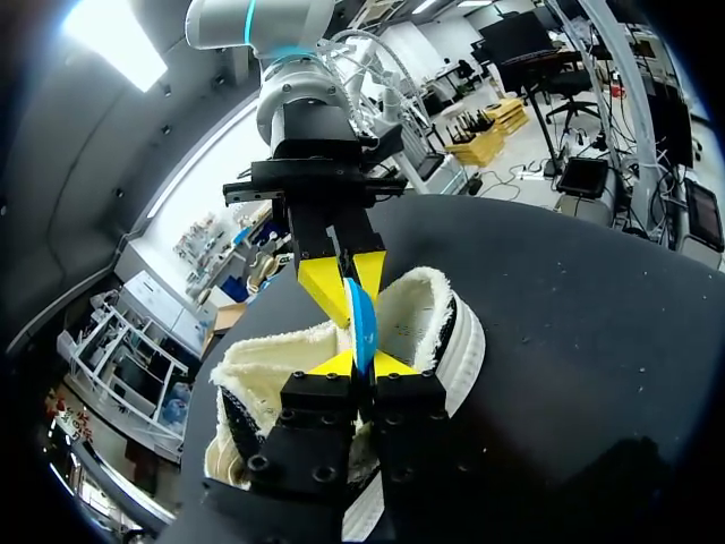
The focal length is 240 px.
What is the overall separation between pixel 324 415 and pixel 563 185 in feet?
3.21

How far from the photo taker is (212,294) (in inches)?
116.99

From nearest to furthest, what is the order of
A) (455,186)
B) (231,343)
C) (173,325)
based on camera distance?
(231,343), (455,186), (173,325)

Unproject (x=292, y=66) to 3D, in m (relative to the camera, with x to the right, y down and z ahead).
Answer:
(-0.075, -0.208, 0.177)

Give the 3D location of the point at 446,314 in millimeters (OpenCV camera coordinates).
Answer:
(39, 23, 107)

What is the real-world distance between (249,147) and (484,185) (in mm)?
4059

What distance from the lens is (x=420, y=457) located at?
0.159 ft

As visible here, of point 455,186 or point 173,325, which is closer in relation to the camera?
point 455,186

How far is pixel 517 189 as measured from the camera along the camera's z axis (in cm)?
131.1

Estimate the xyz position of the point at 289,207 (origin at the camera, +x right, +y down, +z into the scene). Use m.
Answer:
(-0.051, -0.039, 0.153)

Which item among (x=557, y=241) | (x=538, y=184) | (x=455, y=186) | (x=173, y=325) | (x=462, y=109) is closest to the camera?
(x=557, y=241)

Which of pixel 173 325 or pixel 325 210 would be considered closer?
pixel 325 210

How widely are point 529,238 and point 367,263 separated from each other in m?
0.13

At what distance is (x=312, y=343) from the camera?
0.395 ft

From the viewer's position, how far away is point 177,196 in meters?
3.41

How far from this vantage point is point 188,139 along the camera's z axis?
294.8 cm

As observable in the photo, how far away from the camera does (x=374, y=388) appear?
0.08 metres

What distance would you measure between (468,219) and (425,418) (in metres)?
0.21

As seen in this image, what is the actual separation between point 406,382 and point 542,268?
0.424ft

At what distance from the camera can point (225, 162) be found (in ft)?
11.93

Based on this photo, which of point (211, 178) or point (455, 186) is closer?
point (455, 186)

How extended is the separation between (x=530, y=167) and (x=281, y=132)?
1.87m

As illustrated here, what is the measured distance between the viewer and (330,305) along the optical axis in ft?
0.41
